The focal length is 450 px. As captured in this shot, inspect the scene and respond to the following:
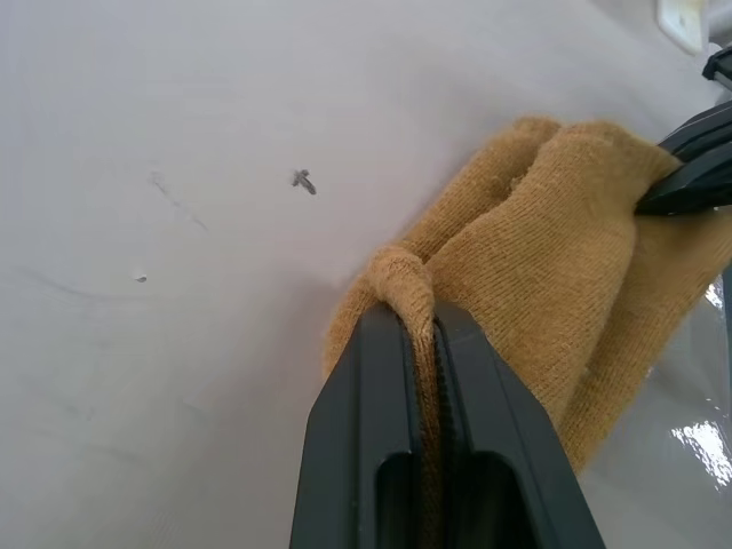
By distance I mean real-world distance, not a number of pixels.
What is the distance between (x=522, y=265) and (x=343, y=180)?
2.28 inches

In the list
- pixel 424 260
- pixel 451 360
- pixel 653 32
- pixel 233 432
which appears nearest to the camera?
pixel 451 360

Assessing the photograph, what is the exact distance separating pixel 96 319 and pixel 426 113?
126 millimetres

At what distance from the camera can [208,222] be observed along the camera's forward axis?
0.368 ft

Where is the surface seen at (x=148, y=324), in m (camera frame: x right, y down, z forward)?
(-0.047, 0.010, 0.096)

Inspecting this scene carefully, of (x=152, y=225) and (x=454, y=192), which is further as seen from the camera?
(x=454, y=192)

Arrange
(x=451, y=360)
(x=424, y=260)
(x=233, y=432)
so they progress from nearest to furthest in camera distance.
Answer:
(x=451, y=360)
(x=233, y=432)
(x=424, y=260)

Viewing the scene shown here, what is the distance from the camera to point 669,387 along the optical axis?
156 mm

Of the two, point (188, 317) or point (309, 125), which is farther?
point (309, 125)

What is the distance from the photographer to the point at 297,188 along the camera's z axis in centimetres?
12.8

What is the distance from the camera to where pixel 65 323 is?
9.0 centimetres

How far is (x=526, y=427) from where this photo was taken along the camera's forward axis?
6.3 cm

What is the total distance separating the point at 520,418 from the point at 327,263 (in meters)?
0.068

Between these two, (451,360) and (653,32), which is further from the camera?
(653,32)

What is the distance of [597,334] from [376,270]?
5.8cm

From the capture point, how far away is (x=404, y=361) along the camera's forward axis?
0.235 ft

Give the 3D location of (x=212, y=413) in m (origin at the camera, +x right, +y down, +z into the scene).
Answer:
(-0.032, 0.028, 0.093)

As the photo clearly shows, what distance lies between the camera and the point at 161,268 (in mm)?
102

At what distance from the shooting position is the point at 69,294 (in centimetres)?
9.2

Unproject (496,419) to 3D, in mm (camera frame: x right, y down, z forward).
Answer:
(18, 20, 63)

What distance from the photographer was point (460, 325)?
81mm

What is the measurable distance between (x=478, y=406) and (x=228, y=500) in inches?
2.15

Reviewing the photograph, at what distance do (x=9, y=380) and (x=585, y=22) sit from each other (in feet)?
1.112
